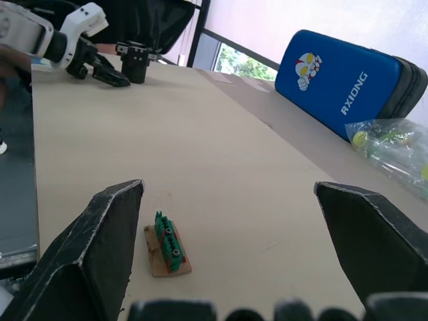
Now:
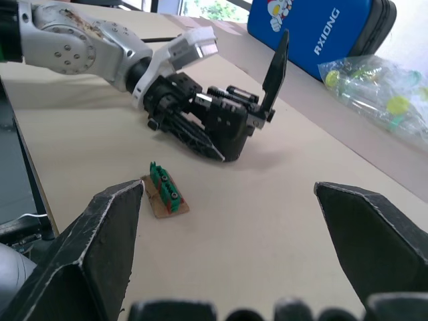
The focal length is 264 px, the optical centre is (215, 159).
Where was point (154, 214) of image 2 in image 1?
[152, 272]
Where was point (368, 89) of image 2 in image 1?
[400, 153]
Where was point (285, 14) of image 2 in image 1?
[312, 75]
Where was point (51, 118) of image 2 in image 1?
[67, 156]
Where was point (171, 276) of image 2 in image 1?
out of view
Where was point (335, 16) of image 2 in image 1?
[363, 79]
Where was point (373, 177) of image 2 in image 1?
hidden
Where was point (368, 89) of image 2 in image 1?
[399, 153]
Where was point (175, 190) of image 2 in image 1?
[178, 246]
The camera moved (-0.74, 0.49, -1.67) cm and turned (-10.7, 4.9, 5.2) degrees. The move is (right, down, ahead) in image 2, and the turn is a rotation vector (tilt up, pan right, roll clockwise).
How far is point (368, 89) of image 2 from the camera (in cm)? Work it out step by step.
In image 1: (400, 153)
Lens distortion: small
Corrected for the turn = (400, 153) rotated by (10.7, -4.9, -5.2) degrees = (369, 89)
Parallax in x = 369 − 368 = 1 px, too small to triangulate
Depth by eye ≈ 50.9 cm
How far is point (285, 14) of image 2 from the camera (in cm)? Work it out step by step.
In image 1: (312, 75)
Lens distortion: small
Corrected for the turn = (312, 75) rotated by (10.7, -4.9, -5.2) degrees = (283, 12)
Parallax in x = 283 − 285 = -2 px, too small to triangulate
Depth by eye ≈ 66.2 cm
